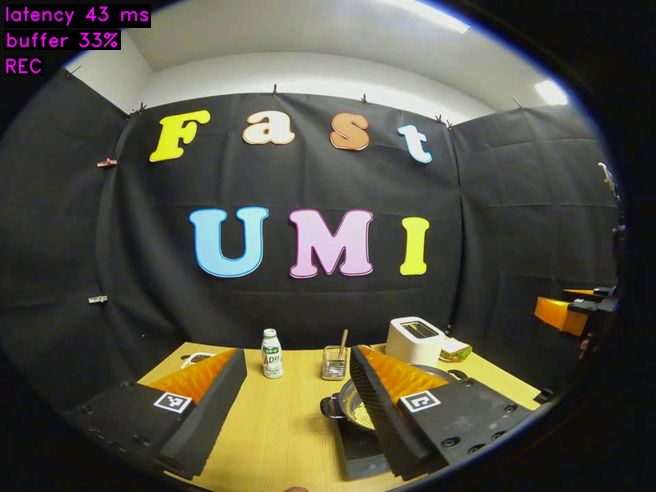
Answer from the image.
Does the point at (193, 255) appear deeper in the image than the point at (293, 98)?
no
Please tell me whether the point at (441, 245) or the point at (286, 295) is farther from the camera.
the point at (441, 245)
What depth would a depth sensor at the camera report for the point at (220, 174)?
~81.0 cm
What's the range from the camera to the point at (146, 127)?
~69.3 cm
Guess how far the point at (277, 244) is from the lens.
~87.1 cm
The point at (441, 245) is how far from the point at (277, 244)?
~81.9 cm
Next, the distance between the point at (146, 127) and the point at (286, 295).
~126.0 cm
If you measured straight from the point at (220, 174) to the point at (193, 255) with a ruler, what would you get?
~41.0 cm
